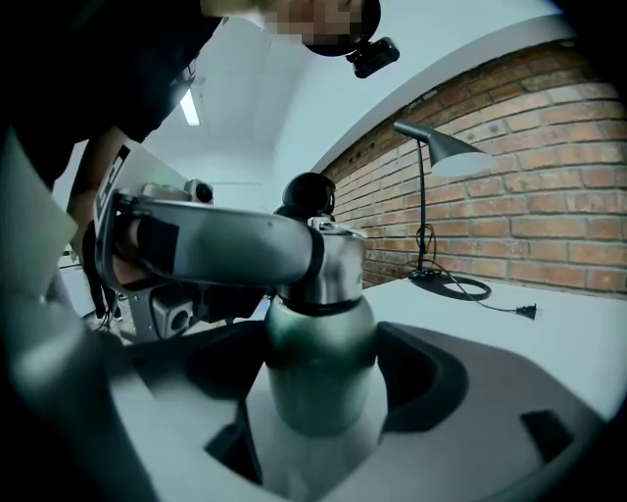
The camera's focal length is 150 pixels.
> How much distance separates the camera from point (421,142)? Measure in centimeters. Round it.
Roughly 43 centimeters
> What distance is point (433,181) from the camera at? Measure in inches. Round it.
Roughly 17 inches
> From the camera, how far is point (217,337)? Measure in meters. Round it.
Roughly 0.07 meters
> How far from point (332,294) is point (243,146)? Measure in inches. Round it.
Roughly 156 inches
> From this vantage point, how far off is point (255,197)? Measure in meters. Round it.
Roughly 2.93 meters
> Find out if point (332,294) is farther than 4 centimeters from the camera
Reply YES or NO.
YES
